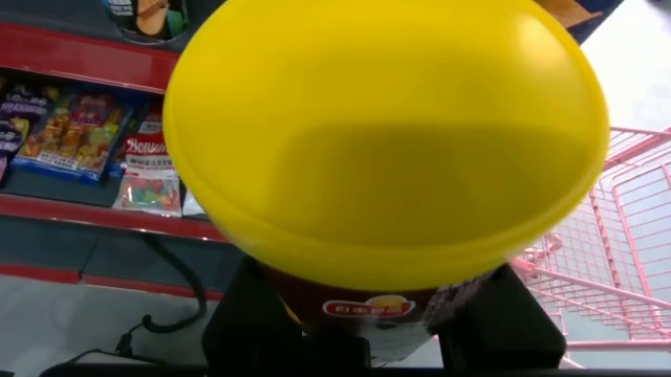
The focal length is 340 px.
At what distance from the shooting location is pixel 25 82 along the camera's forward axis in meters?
0.76

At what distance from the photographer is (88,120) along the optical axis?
2.315 feet

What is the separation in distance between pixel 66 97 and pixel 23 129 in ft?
0.33

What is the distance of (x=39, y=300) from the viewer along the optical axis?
3.177ft

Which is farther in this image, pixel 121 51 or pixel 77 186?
pixel 77 186

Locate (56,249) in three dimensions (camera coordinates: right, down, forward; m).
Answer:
(-0.794, 0.170, 0.980)

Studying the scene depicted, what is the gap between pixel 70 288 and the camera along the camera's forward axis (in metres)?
0.99

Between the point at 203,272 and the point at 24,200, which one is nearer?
the point at 24,200

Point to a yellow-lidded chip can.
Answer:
(388, 136)

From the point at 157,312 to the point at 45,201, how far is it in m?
0.48

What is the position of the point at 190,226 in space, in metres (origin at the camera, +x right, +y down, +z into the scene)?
(-0.287, 0.073, 0.682)

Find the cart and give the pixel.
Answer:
(619, 209)

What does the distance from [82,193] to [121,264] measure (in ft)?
1.34

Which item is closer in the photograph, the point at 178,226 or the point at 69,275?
the point at 178,226

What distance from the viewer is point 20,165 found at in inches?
26.13

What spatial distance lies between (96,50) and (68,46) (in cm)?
2.5

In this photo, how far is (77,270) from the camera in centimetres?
96.7

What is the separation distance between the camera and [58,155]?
2.185 ft

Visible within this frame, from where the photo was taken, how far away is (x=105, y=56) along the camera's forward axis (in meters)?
0.32
